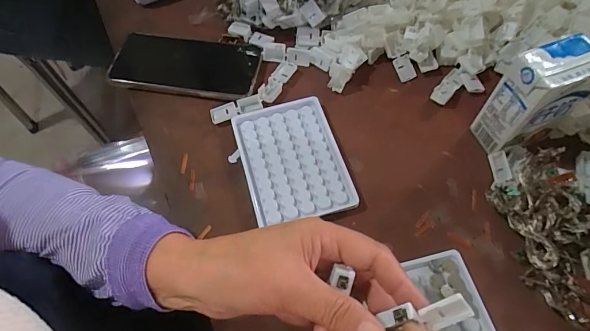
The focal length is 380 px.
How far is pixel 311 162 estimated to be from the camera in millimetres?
379

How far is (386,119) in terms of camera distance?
0.414 meters

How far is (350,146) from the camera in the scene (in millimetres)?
399

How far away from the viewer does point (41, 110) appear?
134.8 centimetres

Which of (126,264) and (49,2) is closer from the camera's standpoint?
(126,264)

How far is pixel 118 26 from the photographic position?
50.8 centimetres

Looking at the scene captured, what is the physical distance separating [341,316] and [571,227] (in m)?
0.232

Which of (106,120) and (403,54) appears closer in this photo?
(403,54)

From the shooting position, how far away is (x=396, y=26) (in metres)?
0.445

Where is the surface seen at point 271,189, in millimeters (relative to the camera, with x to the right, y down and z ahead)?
(-22, 23, 366)

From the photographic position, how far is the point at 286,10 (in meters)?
0.441

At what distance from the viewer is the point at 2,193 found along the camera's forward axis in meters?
0.296

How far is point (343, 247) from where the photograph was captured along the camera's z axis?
25.1cm

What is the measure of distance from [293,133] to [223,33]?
6.83 inches

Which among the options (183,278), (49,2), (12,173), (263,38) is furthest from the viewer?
(49,2)

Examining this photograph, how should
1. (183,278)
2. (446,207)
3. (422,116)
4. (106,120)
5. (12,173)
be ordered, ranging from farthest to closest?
(106,120), (422,116), (446,207), (12,173), (183,278)

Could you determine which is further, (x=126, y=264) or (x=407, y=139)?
(x=407, y=139)

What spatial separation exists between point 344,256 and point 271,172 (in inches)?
5.71

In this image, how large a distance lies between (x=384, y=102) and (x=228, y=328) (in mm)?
279

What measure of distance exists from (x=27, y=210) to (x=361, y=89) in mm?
335

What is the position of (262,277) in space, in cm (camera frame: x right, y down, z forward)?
(-1.9, 6.7, 22.9)

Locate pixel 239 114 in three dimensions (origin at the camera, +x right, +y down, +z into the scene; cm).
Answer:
(-6.0, -5.5, 41.2)

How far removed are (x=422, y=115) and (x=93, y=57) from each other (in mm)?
747
